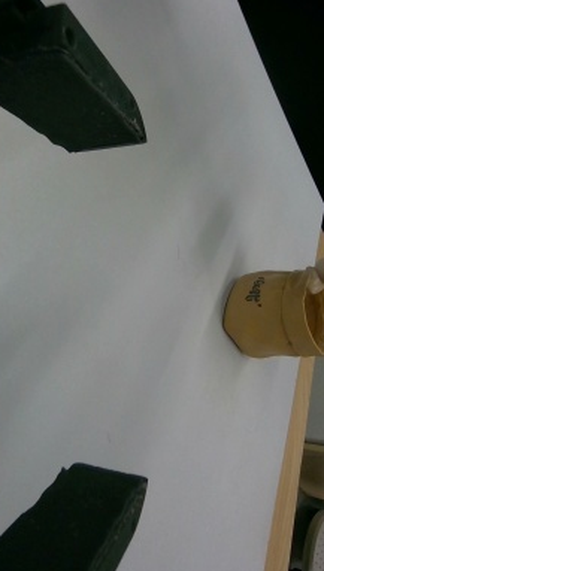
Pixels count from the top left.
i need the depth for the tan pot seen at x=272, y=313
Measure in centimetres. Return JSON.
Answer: {"value_cm": 27.4}
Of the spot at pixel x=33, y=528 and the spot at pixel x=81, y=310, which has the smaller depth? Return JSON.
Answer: {"value": "spot at pixel x=33, y=528"}
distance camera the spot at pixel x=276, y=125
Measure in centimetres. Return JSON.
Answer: {"value_cm": 52.9}
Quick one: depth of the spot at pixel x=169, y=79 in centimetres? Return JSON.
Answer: {"value_cm": 30.9}
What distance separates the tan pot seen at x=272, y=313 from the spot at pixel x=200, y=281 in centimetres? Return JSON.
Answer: {"value_cm": 6.7}
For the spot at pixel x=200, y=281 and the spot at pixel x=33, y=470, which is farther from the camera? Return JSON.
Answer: {"value": "spot at pixel x=200, y=281"}
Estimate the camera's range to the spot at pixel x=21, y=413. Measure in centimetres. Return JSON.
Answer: {"value_cm": 15.9}
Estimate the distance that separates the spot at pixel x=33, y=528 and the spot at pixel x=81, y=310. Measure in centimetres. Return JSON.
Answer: {"value_cm": 12.8}
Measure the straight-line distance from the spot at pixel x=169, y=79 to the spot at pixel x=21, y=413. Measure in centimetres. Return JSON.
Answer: {"value_cm": 31.2}
